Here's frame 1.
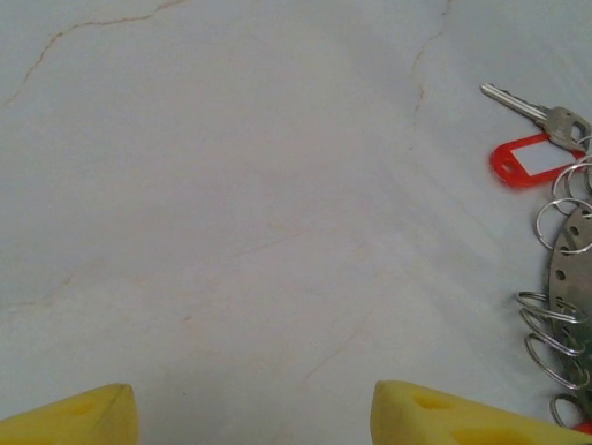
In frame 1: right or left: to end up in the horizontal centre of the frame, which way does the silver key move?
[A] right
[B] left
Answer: [B] left
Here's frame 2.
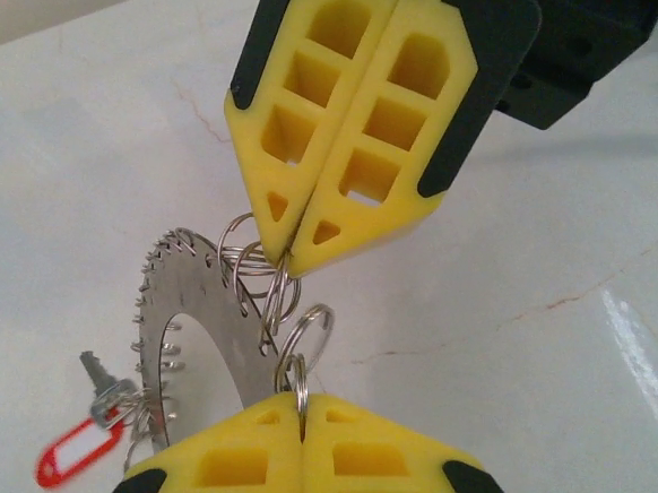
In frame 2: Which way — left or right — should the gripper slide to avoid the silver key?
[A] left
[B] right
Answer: [B] right
